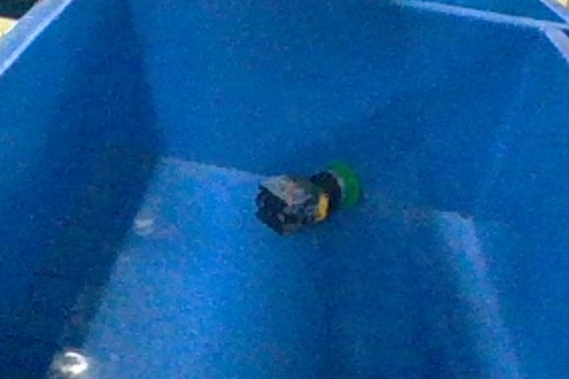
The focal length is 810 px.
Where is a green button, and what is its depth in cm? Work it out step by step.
Location: (307, 198)
Edges: (305, 177), (313, 224)
Size in the image = sqrt((313 - 305)^2 + (224 - 177)^2) = 48 px
Real size: about 3.7 cm
Depth = focal length * real size / size in the image = 810 * 3.7 / 48 = 62.4 cm
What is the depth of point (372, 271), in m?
0.581
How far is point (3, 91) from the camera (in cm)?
40.1
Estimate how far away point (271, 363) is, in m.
0.488
